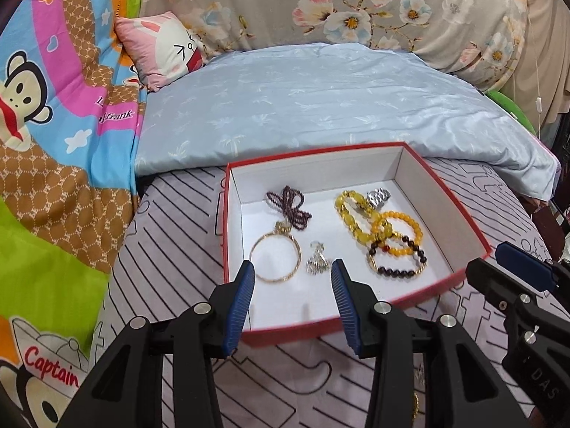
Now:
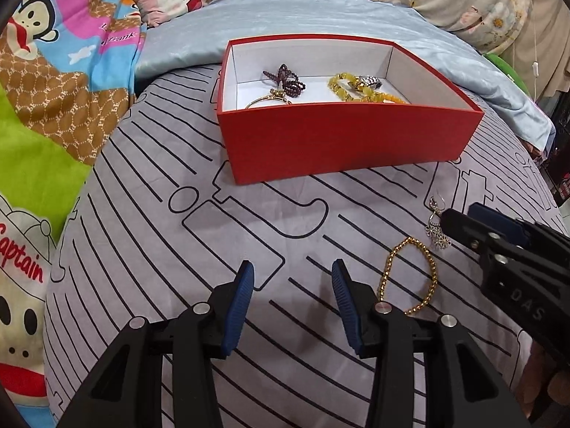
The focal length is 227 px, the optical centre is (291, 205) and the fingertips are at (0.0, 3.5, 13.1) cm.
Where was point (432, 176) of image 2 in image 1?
[435, 305]
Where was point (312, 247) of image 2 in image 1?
[317, 401]
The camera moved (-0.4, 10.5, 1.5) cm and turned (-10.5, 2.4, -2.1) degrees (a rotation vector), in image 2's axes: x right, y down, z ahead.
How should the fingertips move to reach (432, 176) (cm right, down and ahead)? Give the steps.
Same point in image 1: (435, 305)
Lens distortion: too large to triangulate
Depth ≈ 17.9 cm
Right of the camera ≈ 13.0 cm
Down from the camera ≈ -2.7 cm
Offset = (right, down, depth) - fingertips = (13.0, -2.7, 17.9) - (0.0, 3.5, 13.1) = (13.0, -6.2, 4.8) cm
Between the fingers? no
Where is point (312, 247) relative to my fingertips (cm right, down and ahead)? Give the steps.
Same point in image 1: (317, 401)
Lens distortion: too large to triangulate
Depth ≈ 14.4 cm
Right of the camera = (x - centre x) · depth / focal length = (312 - 291) · 14.4 / 227 = 1.3 cm
Down from the camera = (y - centre y) · depth / focal length = (247 - 205) · 14.4 / 227 = 2.7 cm
Offset = (right, down, depth) - fingertips = (1.3, 2.7, 14.4) - (0.0, 3.5, 13.1) = (1.3, -0.8, 1.3) cm
Between the fingers? maybe
